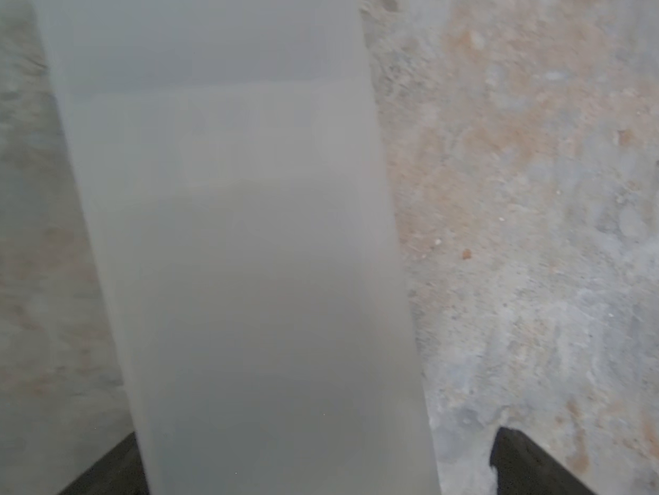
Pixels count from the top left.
pixel <634, 349> depth (from camera) - 149 millimeters.
pixel <38, 47> depth (from camera) - 85 millimeters.
pixel <440, 286> depth (from camera) - 121 millimeters.
pixel <61, 414> depth (from camera) - 89 millimeters.
pixel <613, 195> depth (from camera) - 143 millimeters.
